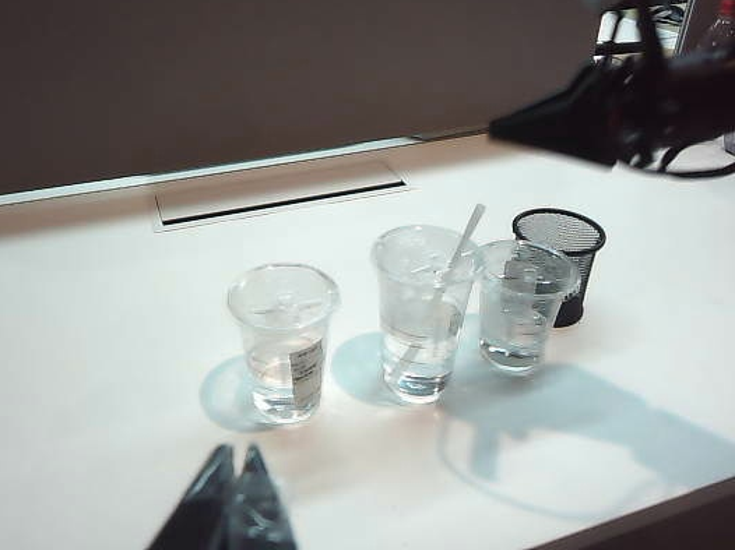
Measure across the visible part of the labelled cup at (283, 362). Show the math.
Real span ≈ 14.2 cm
Opposite edges: (283, 264), (283, 422)
Span in the image = 422 - 264 = 158 px
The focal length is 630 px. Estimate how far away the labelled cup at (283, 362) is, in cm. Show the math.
Distance = focal length * real span / span in the image = 630 * 14.2 / 158 = 56.6 cm
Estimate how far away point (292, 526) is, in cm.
48.7
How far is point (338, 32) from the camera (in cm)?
96.1
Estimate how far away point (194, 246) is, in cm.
84.3
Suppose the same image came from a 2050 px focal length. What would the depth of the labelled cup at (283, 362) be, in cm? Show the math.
Distance = focal length * real span / span in the image = 2050 * 14.2 / 158 = 184.2 cm
